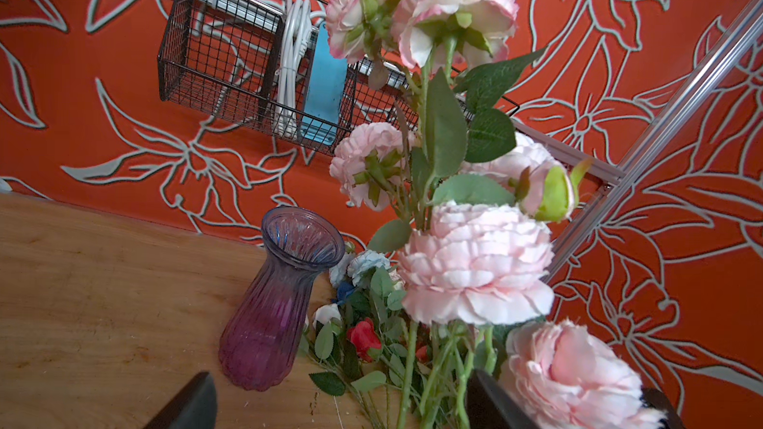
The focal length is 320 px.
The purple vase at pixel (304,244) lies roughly 12 in from the fingertips.
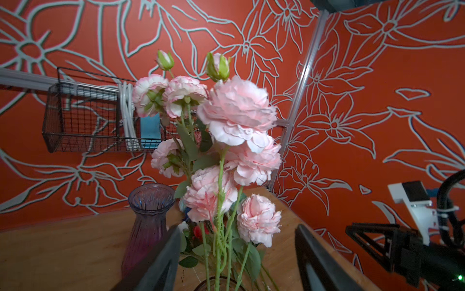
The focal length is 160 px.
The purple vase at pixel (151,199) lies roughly 14 in from the fingertips.
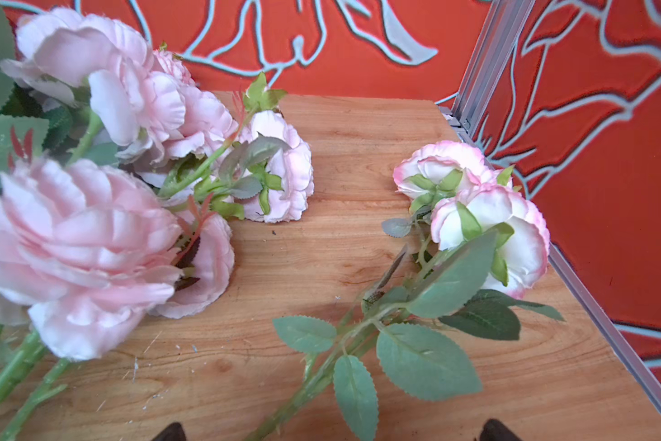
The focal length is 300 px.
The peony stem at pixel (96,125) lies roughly 7 in from the fingertips.
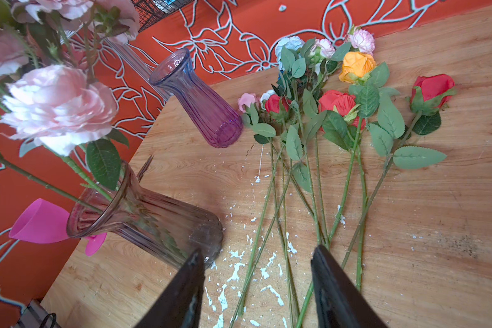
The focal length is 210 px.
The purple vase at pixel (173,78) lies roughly 15 in from the fingertips.
